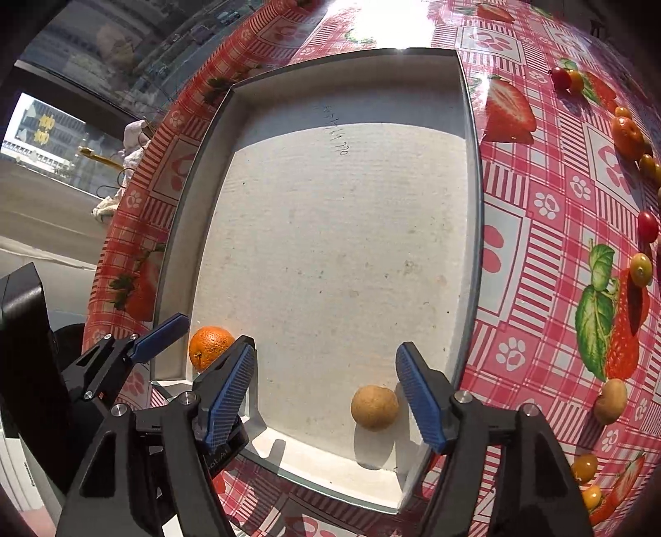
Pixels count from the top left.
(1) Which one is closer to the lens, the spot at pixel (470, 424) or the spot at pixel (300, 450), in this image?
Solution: Should be the spot at pixel (470, 424).
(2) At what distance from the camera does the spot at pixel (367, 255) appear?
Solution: Approximately 145 mm.
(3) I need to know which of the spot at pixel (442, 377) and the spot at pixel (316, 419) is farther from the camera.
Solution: Farther: the spot at pixel (316, 419)
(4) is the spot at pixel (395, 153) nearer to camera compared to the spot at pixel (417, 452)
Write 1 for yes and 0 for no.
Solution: 0
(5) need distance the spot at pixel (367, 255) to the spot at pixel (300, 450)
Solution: Looks like 130 mm.
